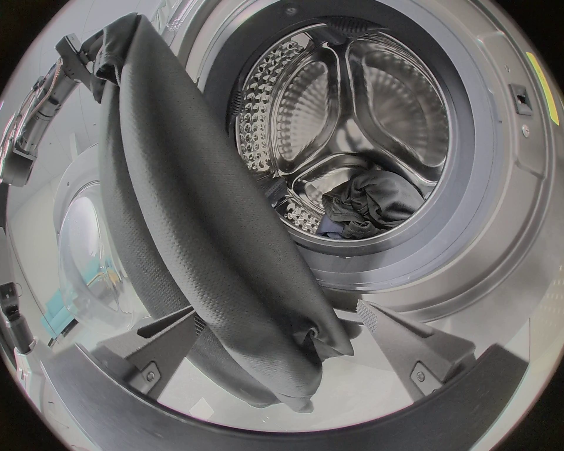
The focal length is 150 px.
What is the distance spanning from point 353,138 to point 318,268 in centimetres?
30.7

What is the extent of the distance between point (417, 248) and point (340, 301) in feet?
0.42

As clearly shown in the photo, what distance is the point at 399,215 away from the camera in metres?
0.19

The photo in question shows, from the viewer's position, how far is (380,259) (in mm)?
153

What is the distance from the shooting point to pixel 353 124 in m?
0.29

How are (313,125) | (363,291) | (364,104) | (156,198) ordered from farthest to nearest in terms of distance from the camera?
(313,125) → (364,104) → (363,291) → (156,198)

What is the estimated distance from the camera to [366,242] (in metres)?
0.20

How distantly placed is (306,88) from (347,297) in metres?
0.46

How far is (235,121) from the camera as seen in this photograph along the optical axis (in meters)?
0.21

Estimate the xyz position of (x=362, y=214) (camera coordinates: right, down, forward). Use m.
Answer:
(0.136, -0.018, 0.242)

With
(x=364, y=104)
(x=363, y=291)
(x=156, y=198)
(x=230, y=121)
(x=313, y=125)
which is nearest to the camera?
(x=156, y=198)

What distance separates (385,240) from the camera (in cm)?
17.2

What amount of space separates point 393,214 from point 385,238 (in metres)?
0.05

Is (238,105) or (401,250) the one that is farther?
(238,105)

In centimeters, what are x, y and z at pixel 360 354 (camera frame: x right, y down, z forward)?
(16.0, 26.5, 23.3)

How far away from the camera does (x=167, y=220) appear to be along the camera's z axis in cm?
6.4

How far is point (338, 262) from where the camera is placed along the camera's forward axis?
195 mm

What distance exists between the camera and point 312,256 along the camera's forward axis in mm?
224

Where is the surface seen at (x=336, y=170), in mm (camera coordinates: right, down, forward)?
(143, -145, 381)

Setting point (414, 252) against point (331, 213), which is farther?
point (331, 213)

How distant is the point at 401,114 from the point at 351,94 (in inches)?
4.63

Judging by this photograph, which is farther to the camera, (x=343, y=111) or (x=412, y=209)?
(x=343, y=111)

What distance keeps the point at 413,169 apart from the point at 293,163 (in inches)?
12.48
